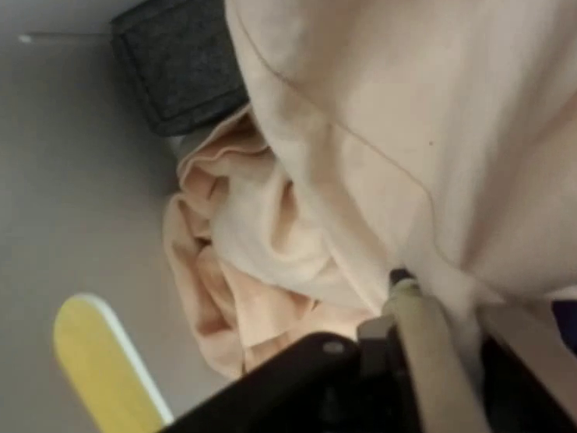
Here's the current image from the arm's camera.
- what is distance of the peach garment at pixel [439, 117] to the camera
(Unit: millimeters)
= 139
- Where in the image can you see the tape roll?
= no tape roll in view
